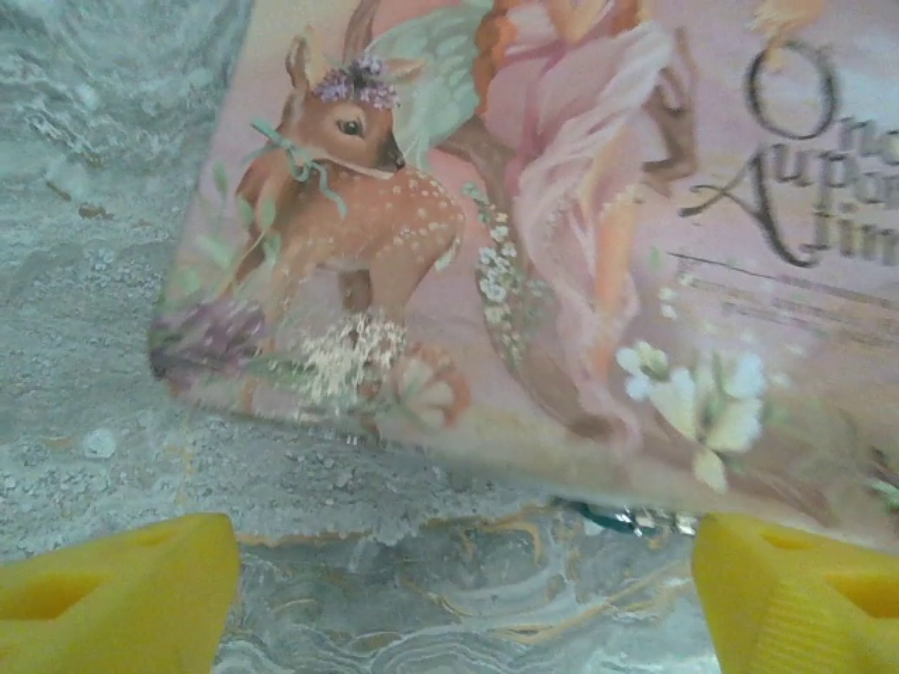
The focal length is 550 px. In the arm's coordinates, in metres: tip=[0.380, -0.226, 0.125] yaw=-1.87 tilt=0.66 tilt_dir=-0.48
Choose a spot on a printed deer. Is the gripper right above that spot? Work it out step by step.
Printed deer: at (353, 211)
Going straight down, the gripper lands at: (424, 494)
Offset right in the image: about -0.022 m
Offset up in the image: about 0.067 m
Image right, in the arm's axes = (cos(yaw), sin(yaw)) = (cos(-1.87), sin(-1.87)) = (-0.295, -0.956)
Image up, in the arm's axes = (-sin(yaw), cos(yaw)) = (0.956, -0.295)
Move = offset right * image right + offset up * image up = -0.022 * (-0.295, -0.956) + 0.067 * (0.956, -0.295) = (0.071, 0.001) m
Target = tip + move = (0.380, -0.226) + (0.071, 0.001) = (0.451, -0.225) m
Distance to move = sqrt(0.071^2 + 0.001^2) = 0.071 m
Lined up (within 0.02 m)? 0.071 >= 0.02, so no
